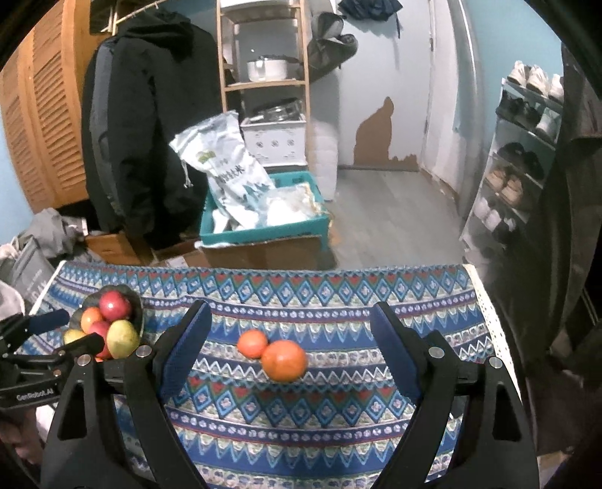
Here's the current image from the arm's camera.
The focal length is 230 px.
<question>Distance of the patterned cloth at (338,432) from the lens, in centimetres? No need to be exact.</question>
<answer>23 centimetres</answer>
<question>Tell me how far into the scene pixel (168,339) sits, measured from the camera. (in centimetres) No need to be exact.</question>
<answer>8 centimetres</answer>
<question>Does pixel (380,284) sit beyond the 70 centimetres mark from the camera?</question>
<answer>no</answer>
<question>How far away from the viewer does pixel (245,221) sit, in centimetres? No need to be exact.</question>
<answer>64 centimetres</answer>
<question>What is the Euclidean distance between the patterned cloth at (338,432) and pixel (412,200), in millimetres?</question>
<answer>1394 millimetres</answer>
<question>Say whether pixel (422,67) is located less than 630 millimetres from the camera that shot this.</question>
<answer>no</answer>
